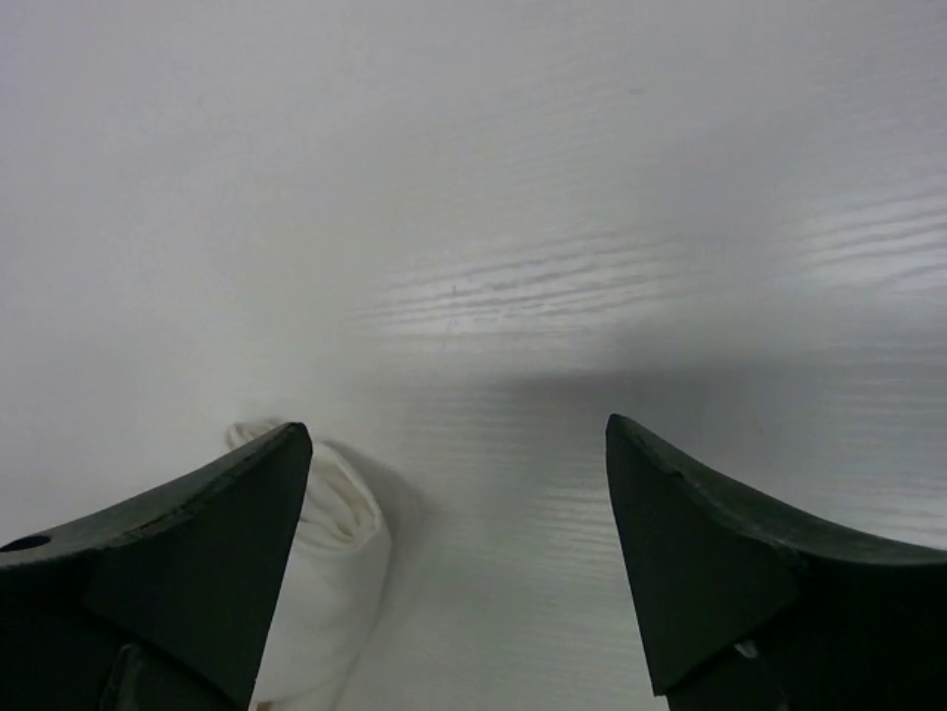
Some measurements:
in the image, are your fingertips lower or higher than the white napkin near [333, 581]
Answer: higher
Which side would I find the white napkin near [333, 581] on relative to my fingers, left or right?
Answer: left
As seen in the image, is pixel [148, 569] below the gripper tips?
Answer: yes
